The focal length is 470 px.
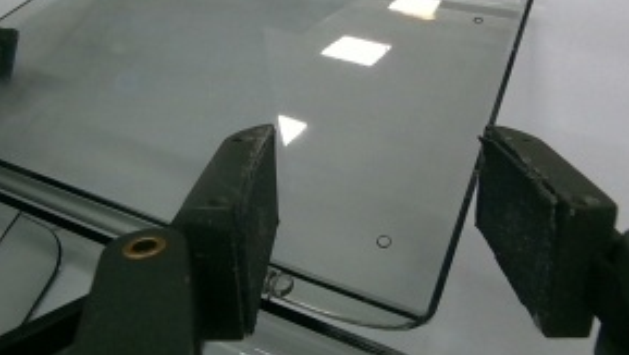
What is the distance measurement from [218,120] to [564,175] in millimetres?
131

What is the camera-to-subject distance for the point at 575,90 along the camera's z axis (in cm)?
14.4

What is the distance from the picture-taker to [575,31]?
0.504ft

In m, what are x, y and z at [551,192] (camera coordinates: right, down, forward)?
(0.034, 0.002, 0.065)

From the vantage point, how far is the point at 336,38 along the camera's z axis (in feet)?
0.588

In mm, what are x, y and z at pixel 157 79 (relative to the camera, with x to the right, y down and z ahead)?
(-62, -39, 193)

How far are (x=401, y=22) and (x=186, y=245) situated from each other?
0.136 meters

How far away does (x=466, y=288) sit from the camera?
0.128 m

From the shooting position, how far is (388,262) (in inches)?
5.34

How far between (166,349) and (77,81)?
18.3cm

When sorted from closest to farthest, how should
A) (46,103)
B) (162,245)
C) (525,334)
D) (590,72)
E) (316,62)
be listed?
(162,245) → (525,334) → (590,72) → (316,62) → (46,103)

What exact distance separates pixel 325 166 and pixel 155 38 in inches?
4.05

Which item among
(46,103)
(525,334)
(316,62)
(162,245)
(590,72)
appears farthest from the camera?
(46,103)

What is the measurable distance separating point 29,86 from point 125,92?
49 millimetres

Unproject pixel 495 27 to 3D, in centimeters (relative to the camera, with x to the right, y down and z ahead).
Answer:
(6.5, -5.4, 16.3)

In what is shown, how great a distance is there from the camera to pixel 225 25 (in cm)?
19.7

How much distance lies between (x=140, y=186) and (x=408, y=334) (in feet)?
0.336

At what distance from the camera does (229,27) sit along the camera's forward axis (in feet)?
0.644

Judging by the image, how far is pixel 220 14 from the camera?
0.658 feet

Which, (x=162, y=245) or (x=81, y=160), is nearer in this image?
(x=162, y=245)

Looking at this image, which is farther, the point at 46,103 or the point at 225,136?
the point at 46,103

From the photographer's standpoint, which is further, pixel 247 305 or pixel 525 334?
pixel 525 334

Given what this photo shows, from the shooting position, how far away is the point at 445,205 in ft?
0.457
